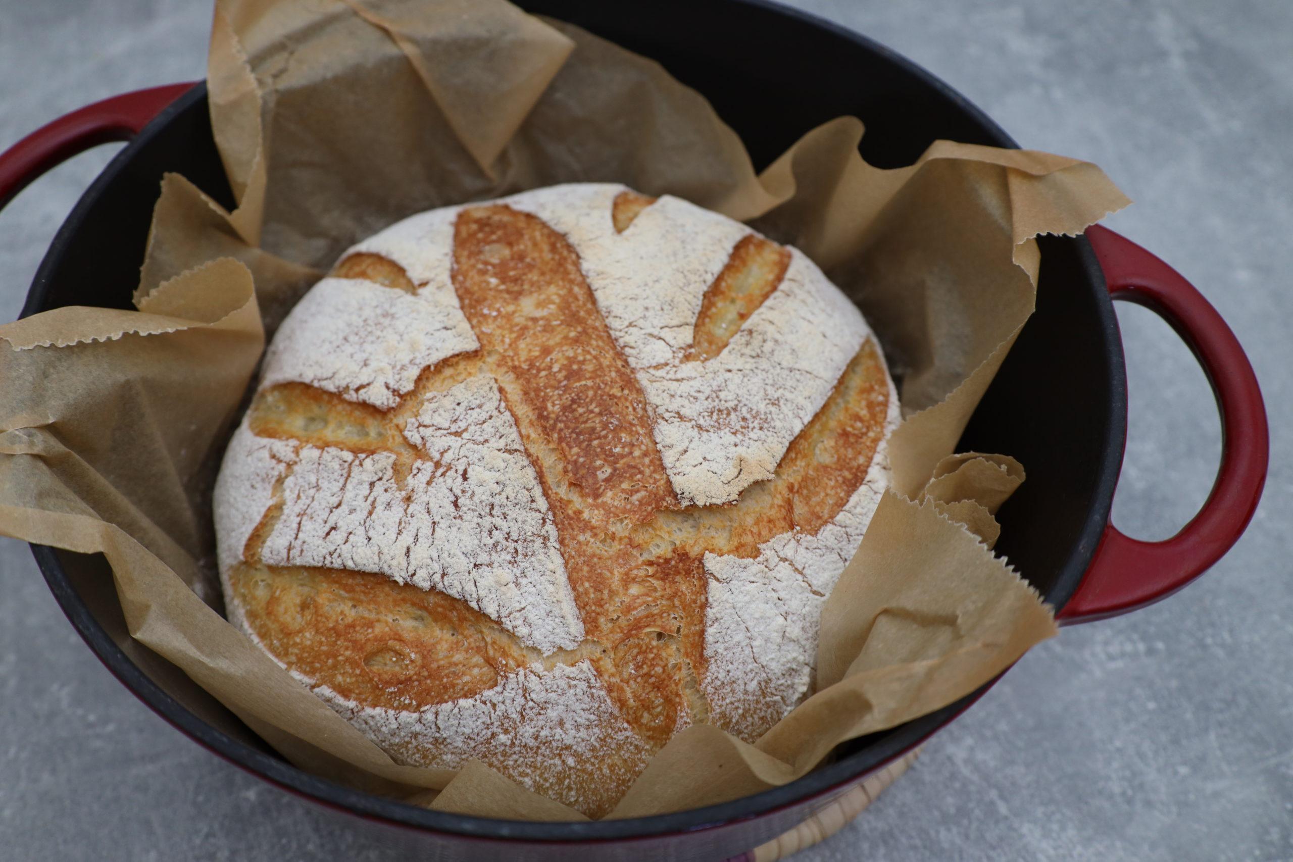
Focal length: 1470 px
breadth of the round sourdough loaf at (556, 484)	20.7 cm
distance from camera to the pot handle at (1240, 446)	41.3 cm
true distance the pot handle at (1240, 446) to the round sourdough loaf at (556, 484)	19.5 cm
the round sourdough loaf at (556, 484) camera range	43.0 cm
